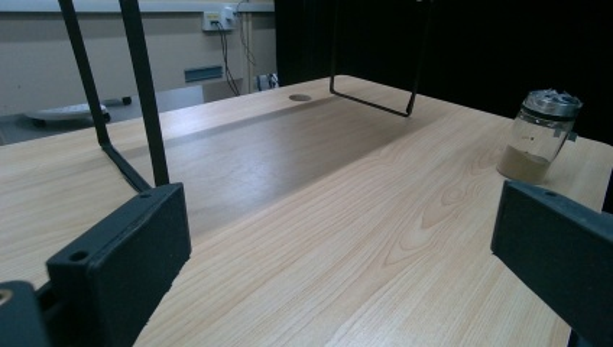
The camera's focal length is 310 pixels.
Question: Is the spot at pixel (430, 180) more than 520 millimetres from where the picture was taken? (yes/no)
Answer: no

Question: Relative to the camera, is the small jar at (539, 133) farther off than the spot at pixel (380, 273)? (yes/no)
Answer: yes

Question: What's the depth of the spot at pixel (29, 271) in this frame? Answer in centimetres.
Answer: ~24.0 centimetres

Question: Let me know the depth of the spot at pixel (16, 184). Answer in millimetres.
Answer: ~339 millimetres

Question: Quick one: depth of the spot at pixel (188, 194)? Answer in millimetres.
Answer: ~340 millimetres

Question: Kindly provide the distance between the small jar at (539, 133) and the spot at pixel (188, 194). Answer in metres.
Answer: ~0.410 metres

